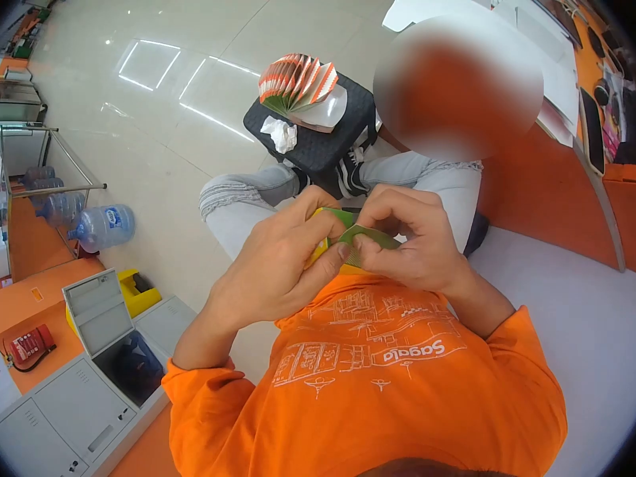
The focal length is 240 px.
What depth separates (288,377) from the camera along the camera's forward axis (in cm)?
23.6

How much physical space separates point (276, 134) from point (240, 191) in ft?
0.590

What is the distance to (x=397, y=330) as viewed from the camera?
30.2cm

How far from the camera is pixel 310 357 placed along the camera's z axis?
26.6 cm

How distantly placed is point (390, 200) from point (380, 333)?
20.8 centimetres

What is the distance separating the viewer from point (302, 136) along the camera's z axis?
0.602m

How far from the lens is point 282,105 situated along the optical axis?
46.1cm

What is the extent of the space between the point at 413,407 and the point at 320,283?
0.144 meters

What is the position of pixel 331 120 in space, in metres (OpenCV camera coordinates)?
(0.034, -0.286, 0.544)

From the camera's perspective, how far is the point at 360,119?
59.2cm

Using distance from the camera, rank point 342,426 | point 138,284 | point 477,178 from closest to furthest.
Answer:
point 342,426 < point 477,178 < point 138,284

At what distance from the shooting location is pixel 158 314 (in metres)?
1.165

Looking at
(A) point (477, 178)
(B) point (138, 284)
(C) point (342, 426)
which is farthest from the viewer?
(B) point (138, 284)

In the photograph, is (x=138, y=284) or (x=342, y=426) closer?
(x=342, y=426)

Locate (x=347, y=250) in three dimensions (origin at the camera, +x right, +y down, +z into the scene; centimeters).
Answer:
(2.7, 1.1, 21.8)

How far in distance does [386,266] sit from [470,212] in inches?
16.59

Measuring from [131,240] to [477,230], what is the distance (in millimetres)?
1935

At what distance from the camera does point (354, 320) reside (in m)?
0.359

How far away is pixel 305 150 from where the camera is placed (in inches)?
23.67

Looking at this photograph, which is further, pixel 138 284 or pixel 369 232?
pixel 138 284

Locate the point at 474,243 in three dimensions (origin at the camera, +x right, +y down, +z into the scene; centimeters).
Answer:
(74.0, 2.3, 98.0)

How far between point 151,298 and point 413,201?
1505 millimetres

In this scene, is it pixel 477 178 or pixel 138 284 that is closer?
pixel 477 178
